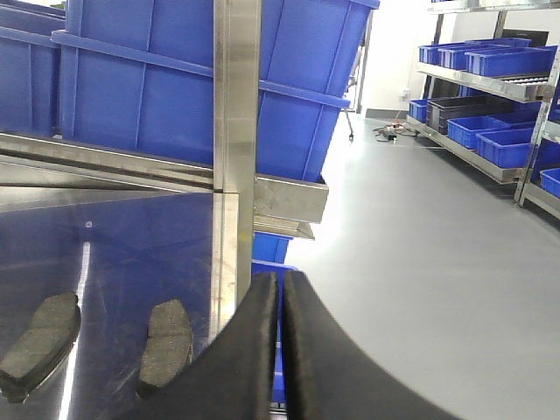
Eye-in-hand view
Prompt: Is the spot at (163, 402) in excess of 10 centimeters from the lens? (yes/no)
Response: no

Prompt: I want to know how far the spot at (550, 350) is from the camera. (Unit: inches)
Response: approximately 62.8 inches

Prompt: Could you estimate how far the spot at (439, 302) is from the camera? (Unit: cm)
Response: approximately 184.1 centimeters

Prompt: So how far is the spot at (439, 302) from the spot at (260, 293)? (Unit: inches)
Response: approximately 75.3 inches

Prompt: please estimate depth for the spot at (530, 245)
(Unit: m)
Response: approximately 2.378 meters

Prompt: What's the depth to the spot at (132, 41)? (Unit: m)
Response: approximately 0.663 meters

